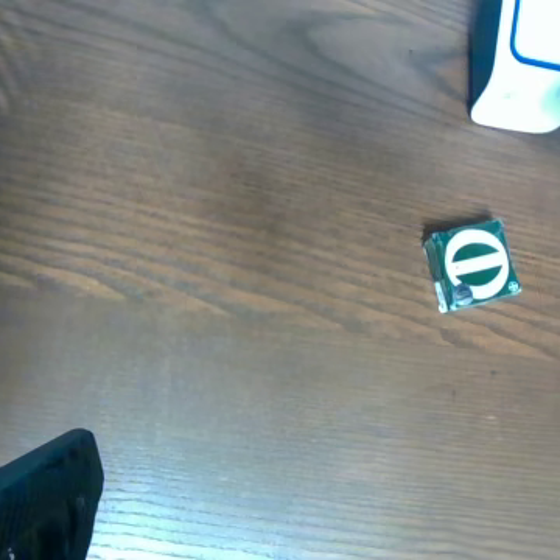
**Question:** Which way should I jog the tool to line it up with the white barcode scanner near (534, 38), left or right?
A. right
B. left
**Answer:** A. right

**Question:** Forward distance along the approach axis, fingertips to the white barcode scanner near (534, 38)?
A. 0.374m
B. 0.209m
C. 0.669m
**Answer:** A. 0.374m

